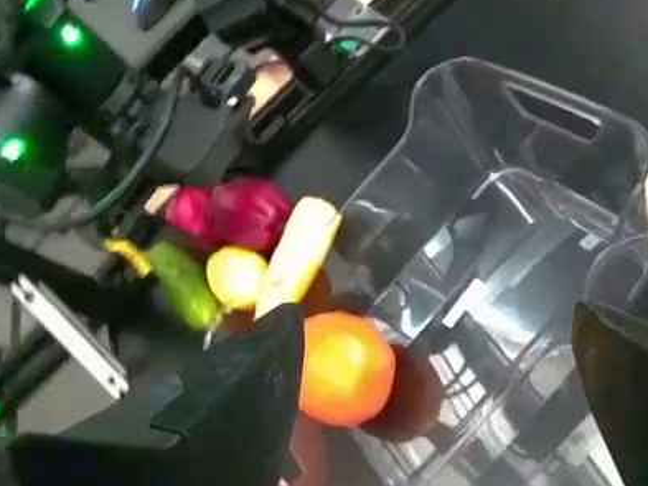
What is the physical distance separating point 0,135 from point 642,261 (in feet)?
1.128

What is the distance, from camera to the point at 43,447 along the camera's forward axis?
4.2 centimetres

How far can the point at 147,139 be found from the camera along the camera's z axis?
1.238ft

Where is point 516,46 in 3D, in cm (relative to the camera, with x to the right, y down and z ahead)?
(17.3, -17.6, 45.9)

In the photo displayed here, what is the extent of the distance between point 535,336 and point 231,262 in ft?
0.879

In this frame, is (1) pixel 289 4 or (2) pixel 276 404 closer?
(2) pixel 276 404

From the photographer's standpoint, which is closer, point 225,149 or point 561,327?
point 561,327

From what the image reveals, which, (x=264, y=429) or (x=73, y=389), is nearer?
(x=264, y=429)

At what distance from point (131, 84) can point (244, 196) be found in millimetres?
149

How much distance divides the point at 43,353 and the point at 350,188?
423mm

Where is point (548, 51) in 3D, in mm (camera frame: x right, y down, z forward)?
(192, -164, 435)

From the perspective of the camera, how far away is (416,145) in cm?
36.9

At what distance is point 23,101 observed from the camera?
32.3 cm

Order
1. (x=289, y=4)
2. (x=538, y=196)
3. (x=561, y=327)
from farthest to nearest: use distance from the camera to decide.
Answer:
1. (x=289, y=4)
2. (x=538, y=196)
3. (x=561, y=327)

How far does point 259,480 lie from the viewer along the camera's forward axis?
0.277ft

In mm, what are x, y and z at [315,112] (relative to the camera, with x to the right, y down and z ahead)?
(-7, -141, 586)

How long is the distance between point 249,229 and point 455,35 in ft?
0.909

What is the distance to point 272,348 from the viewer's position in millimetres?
87

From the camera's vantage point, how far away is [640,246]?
0.753 feet

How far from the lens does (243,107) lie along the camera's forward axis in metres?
0.441

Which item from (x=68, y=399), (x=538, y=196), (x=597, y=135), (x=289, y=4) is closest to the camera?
(x=597, y=135)

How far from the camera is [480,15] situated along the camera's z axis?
509mm

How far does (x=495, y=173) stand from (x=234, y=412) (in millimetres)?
367
